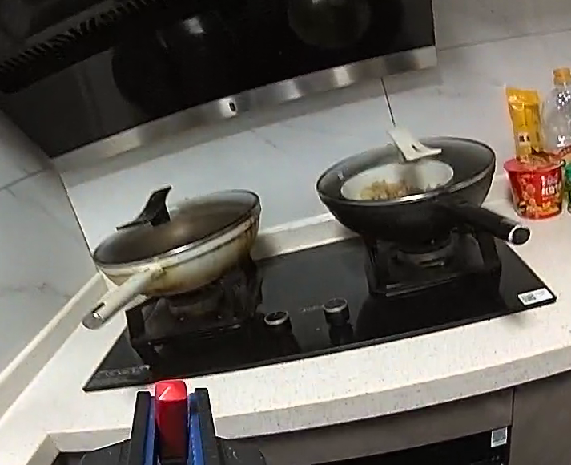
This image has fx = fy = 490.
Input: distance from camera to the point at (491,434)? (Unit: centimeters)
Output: About 61.7 centimetres.
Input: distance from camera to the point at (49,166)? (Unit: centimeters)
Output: About 108.9 centimetres.
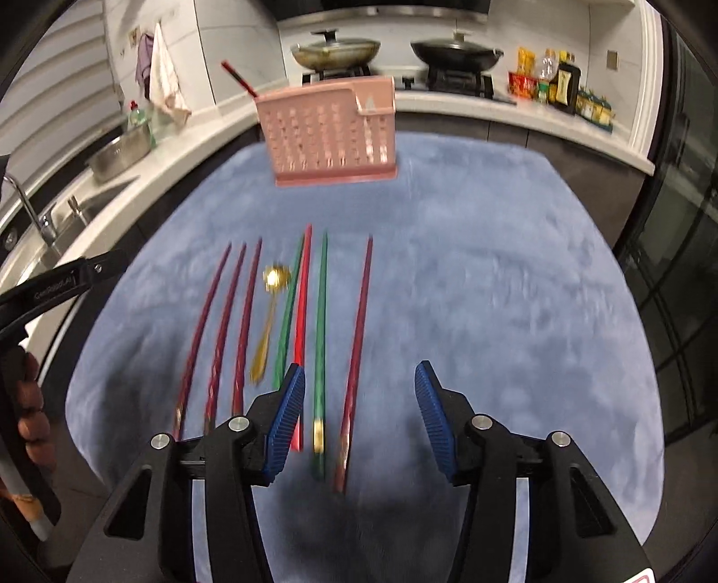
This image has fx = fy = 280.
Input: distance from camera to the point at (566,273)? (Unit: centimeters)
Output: About 24.0 centimetres.
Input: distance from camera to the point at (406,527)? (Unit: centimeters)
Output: About 13.0 centimetres.
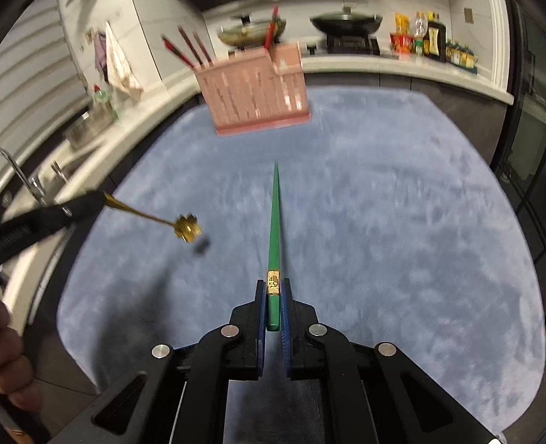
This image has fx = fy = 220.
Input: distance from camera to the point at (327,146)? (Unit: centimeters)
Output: About 31.4 centimetres.
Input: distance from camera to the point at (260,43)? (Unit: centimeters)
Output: About 74.8 centimetres.
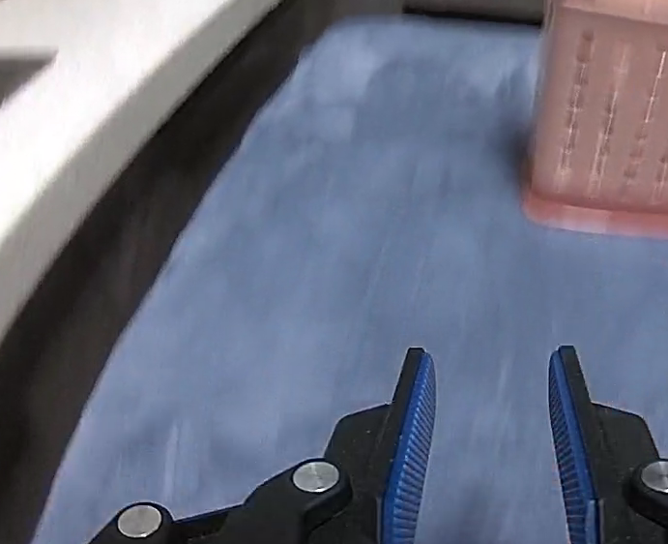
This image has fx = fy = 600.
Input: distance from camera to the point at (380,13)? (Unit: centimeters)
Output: About 72.0 centimetres.
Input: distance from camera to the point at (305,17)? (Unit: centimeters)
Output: About 64.4 centimetres.
